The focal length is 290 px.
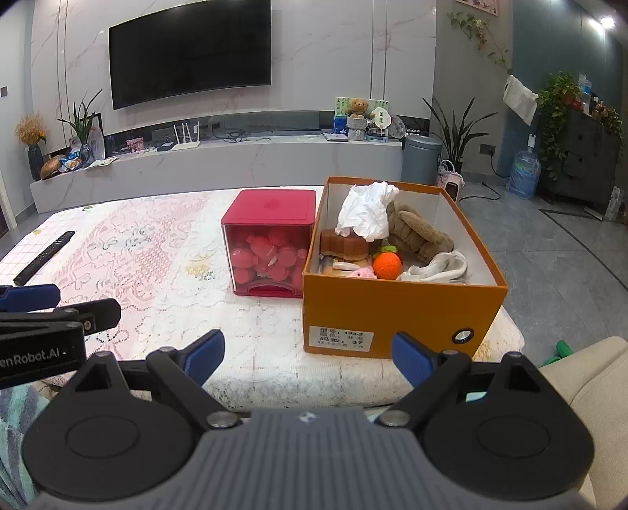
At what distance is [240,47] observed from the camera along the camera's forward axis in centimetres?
143.2

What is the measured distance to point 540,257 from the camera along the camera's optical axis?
48.38 inches

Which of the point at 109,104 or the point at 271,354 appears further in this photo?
the point at 109,104

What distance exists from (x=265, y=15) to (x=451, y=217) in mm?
1791

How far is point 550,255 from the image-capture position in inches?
49.31

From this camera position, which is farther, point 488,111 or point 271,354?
point 488,111

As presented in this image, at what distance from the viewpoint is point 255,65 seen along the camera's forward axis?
1520 mm

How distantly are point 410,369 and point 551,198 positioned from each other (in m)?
2.840

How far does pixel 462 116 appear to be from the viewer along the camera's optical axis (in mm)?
1830

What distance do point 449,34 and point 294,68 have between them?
3.873 ft

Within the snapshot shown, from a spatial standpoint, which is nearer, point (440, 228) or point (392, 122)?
point (440, 228)

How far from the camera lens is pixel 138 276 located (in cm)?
43.0

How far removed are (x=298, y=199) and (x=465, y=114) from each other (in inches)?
75.14

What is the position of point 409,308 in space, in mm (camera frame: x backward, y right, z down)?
(-269, 94, 43)

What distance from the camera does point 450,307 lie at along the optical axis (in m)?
0.264

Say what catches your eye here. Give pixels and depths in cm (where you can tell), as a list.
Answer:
- open orange shoebox (396, 314): 27.4 cm
- brown block (345, 243): 41.2 cm
- beige cushion (588, 376)
- red-lidded clear cube (271, 243)
- white cloth (367, 212): 40.7 cm
- brown plush (418, 233): 38.6 cm

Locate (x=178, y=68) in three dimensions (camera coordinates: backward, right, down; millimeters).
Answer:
(-1459, -868, -1275)

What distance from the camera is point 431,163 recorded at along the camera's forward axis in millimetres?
1600
